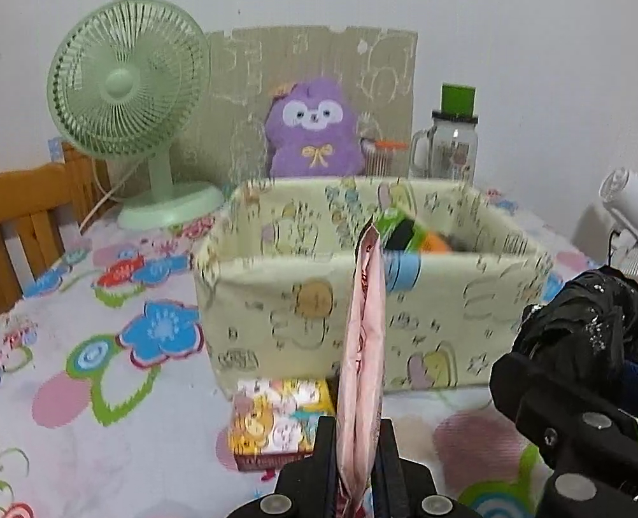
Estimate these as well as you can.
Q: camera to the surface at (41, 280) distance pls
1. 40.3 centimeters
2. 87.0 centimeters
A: 1
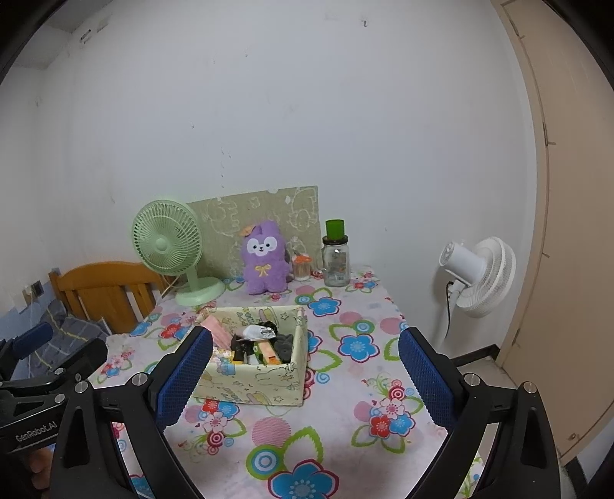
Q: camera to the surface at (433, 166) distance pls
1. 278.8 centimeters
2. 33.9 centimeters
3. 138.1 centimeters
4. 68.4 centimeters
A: 4
